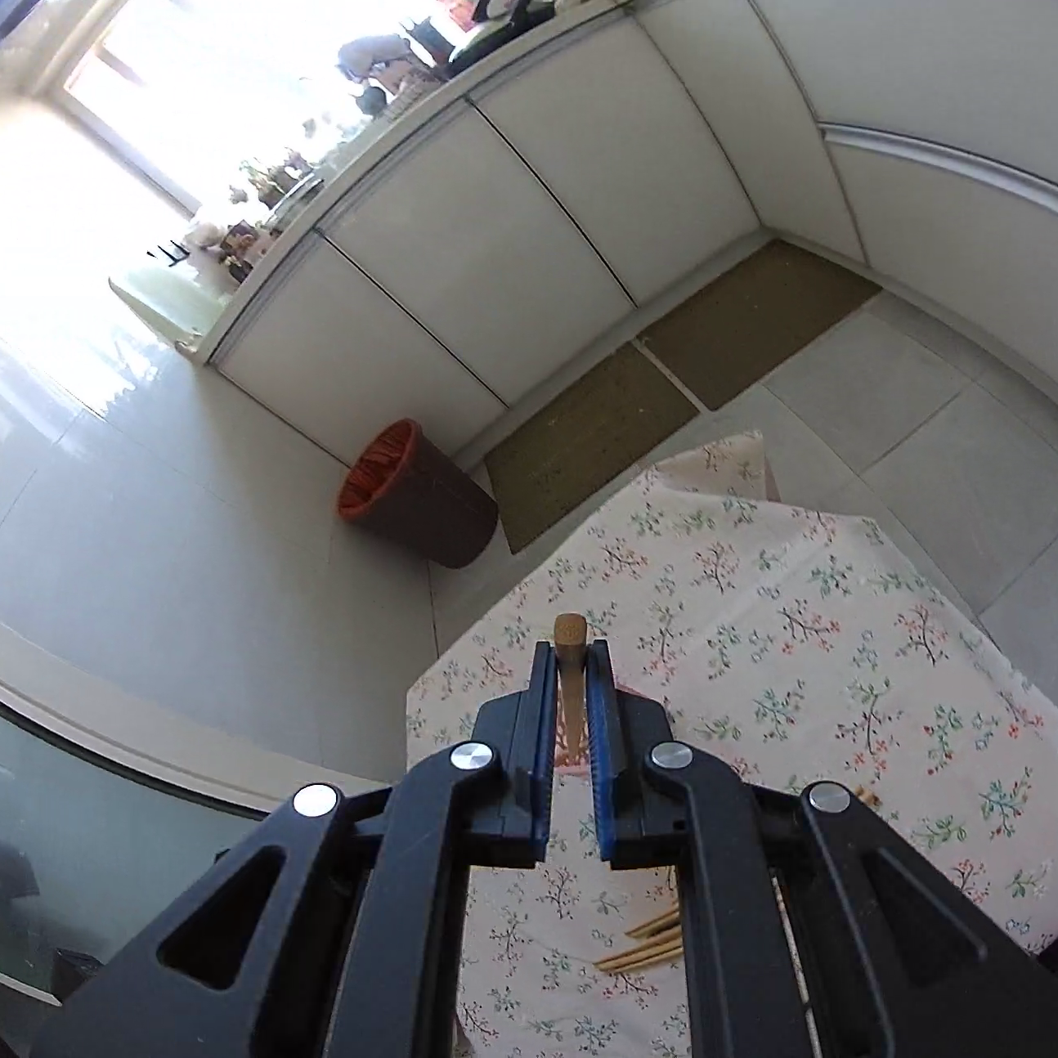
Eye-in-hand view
less depth (the trash bin vs the cloth @ (795, 650)): the cloth
width of the trash bin: 8.6 in
range the cloth @ (795, 650) to the trash bin @ (405, 491): 31.6 in
